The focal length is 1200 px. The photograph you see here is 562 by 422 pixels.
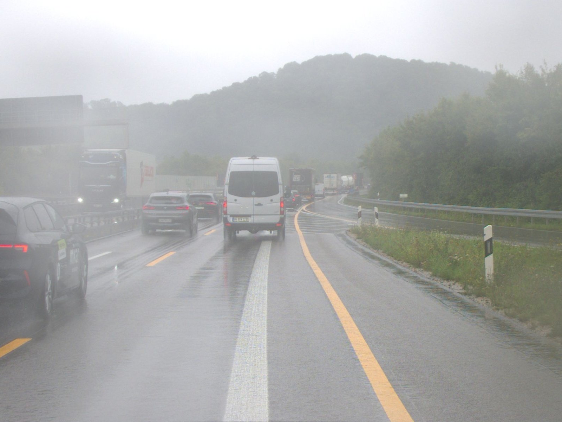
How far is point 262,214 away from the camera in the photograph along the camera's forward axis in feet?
122

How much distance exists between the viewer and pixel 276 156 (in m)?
37.5

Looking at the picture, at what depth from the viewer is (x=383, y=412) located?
27.6ft

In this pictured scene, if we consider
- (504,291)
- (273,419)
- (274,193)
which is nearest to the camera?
(273,419)

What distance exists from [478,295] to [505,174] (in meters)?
54.3

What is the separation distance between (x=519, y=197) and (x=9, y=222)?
5655cm

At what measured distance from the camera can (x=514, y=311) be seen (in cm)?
1557

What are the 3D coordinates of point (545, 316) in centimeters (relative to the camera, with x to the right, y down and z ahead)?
(317, 125, 1448)

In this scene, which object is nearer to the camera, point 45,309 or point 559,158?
point 45,309

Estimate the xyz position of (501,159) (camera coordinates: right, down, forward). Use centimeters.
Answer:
(1349, -313, 7374)

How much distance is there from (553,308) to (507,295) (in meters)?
2.34

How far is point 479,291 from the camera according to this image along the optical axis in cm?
1809

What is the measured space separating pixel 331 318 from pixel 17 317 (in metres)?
3.87

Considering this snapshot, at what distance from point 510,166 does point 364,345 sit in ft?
188

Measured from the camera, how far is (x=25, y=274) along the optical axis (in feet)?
41.8

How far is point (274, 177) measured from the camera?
122 ft

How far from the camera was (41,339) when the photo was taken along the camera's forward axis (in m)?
12.6

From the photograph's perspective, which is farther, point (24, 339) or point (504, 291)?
point (504, 291)

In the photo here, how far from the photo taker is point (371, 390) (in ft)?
30.3

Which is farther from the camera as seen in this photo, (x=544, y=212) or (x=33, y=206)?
(x=544, y=212)

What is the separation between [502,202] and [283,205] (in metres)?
36.7

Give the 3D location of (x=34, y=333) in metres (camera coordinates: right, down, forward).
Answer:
(-2.62, 1.29, 12.78)

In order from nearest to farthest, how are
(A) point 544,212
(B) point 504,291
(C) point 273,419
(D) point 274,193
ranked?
(C) point 273,419
(B) point 504,291
(D) point 274,193
(A) point 544,212
